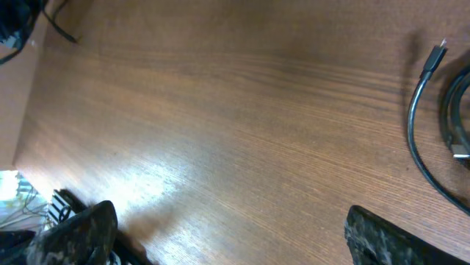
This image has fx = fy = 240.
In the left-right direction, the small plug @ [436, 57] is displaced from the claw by 17.5 cm right.
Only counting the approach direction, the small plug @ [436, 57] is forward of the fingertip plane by 14.2 cm.
